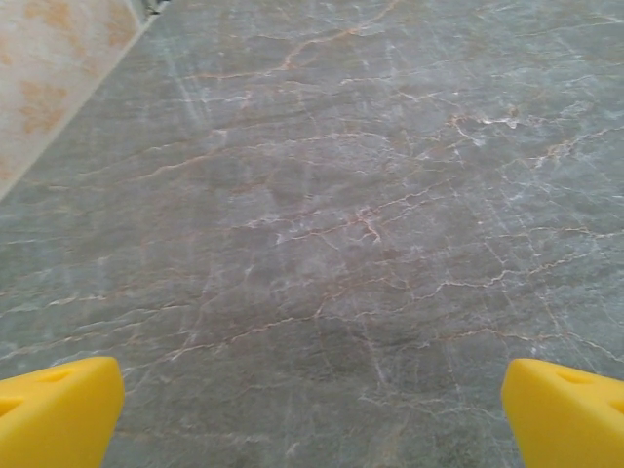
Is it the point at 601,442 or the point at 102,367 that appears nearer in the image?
the point at 601,442

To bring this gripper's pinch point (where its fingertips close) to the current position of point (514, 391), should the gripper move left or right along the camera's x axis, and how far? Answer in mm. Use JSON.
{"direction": "right", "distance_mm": 47}

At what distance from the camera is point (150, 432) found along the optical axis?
148mm

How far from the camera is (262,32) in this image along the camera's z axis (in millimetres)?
319

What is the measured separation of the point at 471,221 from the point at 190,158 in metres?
0.166

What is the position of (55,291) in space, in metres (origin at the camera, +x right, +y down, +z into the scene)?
(-0.128, 0.028, 0.193)

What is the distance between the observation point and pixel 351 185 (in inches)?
8.23

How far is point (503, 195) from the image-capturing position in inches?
7.58

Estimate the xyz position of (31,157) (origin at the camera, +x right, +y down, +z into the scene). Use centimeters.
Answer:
(-18.8, -5.3, 25.9)

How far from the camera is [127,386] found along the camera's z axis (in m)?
0.160

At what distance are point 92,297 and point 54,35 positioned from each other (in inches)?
11.32

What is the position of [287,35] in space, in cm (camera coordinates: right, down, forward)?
(-1.6, -16.2, 31.0)

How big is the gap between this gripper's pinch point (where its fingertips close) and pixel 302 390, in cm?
6.3

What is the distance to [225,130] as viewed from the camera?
0.818 ft

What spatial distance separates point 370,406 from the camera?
0.144 m

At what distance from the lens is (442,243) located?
18.1 centimetres

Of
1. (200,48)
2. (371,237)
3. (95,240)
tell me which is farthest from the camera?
(200,48)

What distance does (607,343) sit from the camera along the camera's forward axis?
147 mm

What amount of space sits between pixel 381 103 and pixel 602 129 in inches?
4.86

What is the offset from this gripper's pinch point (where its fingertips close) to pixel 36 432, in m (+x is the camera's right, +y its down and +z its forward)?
(-0.049, 0.000, -0.027)

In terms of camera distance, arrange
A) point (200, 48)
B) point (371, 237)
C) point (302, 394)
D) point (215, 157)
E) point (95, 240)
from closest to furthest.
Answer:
1. point (302, 394)
2. point (371, 237)
3. point (95, 240)
4. point (215, 157)
5. point (200, 48)

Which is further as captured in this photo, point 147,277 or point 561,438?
point 147,277

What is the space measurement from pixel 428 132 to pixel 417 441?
6.49 inches

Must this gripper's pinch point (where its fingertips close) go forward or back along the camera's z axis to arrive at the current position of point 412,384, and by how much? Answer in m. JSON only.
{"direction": "forward", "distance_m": 0.053}

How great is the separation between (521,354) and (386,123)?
147 millimetres

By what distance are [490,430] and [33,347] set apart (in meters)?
0.197
